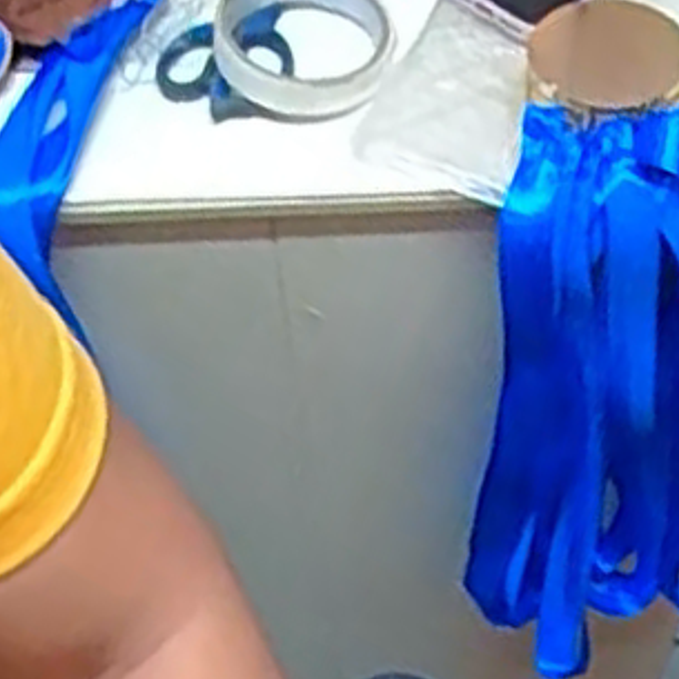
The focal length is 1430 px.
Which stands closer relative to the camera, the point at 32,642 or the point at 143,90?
the point at 32,642

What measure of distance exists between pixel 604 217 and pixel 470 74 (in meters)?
0.107

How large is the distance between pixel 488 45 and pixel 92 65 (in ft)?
0.642

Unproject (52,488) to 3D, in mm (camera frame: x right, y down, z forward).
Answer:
(-70, 36, 347)

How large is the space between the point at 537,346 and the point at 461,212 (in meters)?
0.081

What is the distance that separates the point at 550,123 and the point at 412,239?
9.8 centimetres

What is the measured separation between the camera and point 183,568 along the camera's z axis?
1.266 feet

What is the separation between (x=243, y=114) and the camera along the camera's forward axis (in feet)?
2.303

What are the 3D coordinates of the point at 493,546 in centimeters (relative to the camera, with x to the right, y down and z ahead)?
(8.9, 12.0, 81.9)

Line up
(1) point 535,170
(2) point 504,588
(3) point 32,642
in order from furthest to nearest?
(2) point 504,588 > (1) point 535,170 > (3) point 32,642

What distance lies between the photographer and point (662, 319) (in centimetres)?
67.6

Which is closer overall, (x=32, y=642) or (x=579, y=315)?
(x=32, y=642)

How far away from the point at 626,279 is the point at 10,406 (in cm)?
39.7

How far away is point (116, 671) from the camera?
391 millimetres

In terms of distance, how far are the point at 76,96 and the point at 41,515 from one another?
40.4 cm

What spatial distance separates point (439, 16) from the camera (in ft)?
2.423

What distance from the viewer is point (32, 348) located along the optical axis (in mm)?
344

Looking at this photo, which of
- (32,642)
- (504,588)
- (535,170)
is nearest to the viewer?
(32,642)

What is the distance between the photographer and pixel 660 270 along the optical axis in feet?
2.160

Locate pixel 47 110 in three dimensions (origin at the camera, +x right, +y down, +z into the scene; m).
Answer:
(-0.143, -0.112, 0.710)

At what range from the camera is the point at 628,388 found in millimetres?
706

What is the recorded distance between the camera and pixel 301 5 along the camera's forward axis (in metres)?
0.735
